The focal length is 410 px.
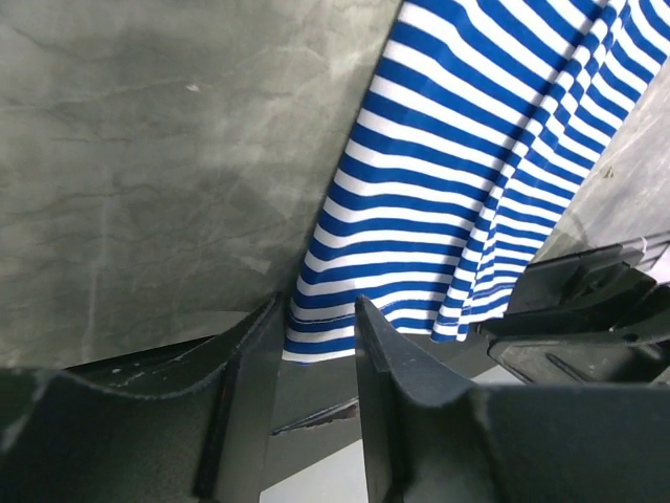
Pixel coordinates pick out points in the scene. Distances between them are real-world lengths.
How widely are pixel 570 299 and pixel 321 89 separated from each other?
0.36m

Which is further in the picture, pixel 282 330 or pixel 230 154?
pixel 282 330

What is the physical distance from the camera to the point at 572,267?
0.36 m

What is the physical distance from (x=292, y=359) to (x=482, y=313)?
0.13m

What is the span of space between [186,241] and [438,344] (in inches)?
7.65

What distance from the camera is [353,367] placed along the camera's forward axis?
8.29 inches

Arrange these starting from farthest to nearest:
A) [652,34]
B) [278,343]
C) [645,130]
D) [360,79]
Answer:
1. [645,130]
2. [652,34]
3. [278,343]
4. [360,79]

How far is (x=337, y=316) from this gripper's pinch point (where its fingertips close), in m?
0.01

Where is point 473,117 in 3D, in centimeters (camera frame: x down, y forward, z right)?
(-4.9, 14.6, 5.0)

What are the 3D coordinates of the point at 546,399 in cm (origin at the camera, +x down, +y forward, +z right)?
(1.2, 3.3, 1.7)

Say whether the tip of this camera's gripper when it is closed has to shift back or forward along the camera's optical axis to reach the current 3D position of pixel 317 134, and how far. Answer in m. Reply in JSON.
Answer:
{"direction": "back", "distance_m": 0.030}

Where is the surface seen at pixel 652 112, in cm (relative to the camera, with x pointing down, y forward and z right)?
(-9.4, 27.1, 21.3)

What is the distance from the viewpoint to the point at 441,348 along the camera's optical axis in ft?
0.88

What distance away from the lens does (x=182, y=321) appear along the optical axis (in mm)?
129

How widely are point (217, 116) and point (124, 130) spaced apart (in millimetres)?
21

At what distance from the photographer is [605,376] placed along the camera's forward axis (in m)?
0.25

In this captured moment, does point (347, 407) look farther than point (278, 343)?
Yes

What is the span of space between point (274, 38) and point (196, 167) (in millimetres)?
36

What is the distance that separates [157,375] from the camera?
0.242 feet

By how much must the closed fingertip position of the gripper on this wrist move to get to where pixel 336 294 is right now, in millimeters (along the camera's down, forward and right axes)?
(-2, 5, 7)

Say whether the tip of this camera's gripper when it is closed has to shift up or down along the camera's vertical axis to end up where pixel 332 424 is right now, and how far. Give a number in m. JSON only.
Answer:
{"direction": "down", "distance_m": 0.078}

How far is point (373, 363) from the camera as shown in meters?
0.09

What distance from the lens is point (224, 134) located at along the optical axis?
0.336ft

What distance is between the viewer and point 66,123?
0.08 metres

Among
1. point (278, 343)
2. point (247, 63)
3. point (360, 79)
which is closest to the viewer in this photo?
point (247, 63)

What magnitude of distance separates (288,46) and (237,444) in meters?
0.09

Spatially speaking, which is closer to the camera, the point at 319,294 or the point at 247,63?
the point at 247,63
